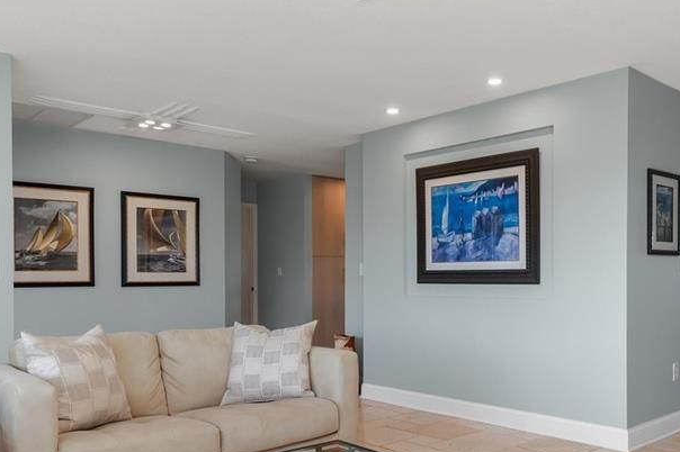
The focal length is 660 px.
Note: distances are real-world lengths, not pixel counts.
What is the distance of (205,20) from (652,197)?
295cm

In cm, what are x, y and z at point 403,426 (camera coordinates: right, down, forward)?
(48, 150, 478)

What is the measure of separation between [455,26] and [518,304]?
2.11 meters

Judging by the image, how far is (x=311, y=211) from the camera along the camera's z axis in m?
8.34

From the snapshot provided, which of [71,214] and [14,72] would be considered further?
[71,214]

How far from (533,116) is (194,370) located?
285cm

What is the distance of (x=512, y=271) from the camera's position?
15.3ft

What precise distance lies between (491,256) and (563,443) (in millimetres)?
1445

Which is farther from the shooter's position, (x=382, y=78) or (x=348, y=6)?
(x=382, y=78)

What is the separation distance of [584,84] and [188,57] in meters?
2.51

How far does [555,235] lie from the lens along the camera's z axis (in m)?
4.45

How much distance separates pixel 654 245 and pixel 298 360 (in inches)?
99.2

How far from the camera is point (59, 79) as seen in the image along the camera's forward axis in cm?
467

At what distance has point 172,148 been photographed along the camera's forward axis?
264 inches

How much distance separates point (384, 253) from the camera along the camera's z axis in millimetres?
5889

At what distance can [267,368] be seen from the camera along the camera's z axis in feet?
11.5

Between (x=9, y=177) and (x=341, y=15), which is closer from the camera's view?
(x=341, y=15)

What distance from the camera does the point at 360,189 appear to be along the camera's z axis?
6.63 metres

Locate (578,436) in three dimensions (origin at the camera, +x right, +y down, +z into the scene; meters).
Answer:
(1.60, 1.42, 4.17)

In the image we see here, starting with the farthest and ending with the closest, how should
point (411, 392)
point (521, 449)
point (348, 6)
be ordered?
point (411, 392), point (521, 449), point (348, 6)

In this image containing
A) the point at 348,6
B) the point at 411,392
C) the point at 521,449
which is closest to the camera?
the point at 348,6

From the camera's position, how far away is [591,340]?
13.6 feet

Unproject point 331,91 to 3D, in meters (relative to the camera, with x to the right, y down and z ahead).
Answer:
(-0.04, -0.94, 4.78)
